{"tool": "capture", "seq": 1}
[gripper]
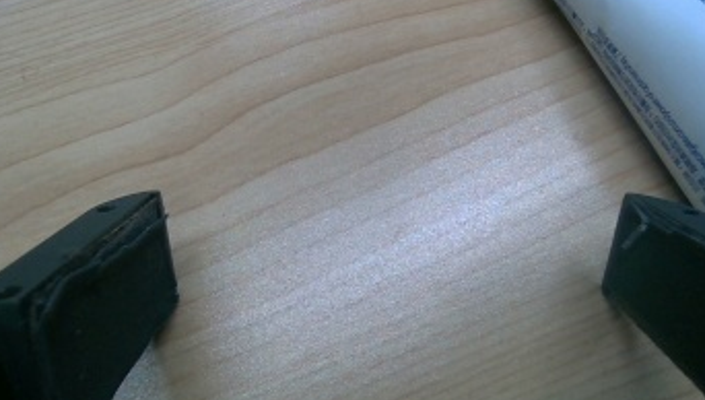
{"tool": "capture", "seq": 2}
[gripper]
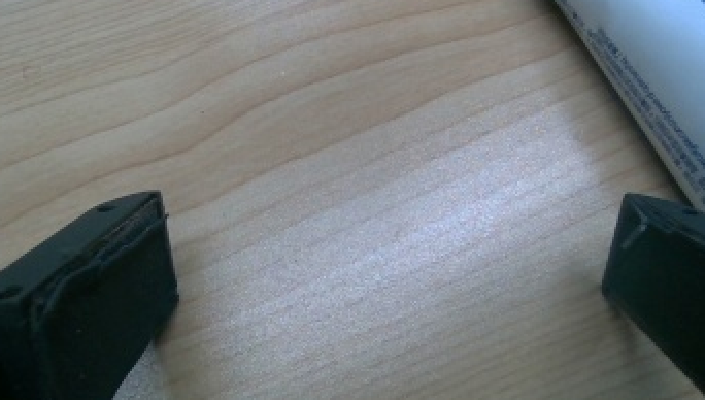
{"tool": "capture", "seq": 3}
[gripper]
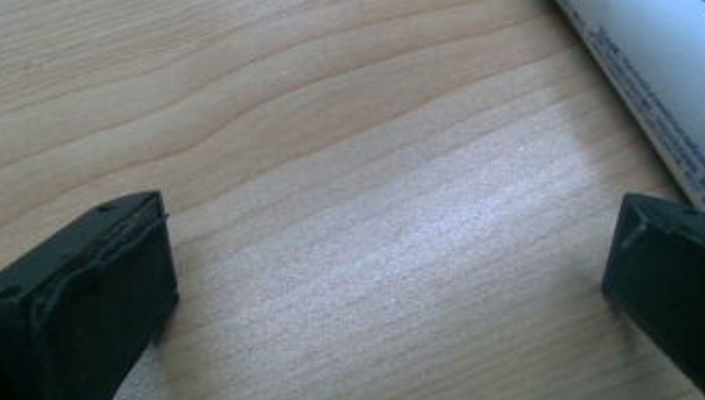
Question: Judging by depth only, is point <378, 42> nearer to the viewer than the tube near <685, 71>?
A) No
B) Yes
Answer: A)

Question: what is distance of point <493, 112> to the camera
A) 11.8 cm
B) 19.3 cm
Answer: A)

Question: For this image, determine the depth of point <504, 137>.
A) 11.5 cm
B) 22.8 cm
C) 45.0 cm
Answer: A)

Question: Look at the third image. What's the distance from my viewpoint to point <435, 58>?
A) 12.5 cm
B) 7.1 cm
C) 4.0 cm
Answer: A)

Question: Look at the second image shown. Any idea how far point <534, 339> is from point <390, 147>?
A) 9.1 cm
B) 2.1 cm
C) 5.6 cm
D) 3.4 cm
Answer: C)

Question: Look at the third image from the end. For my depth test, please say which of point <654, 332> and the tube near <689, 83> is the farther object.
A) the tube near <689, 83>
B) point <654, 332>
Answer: A)

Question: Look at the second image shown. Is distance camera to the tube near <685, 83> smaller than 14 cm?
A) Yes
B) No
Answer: A)

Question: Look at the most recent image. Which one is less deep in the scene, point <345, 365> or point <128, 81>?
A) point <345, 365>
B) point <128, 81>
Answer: A)

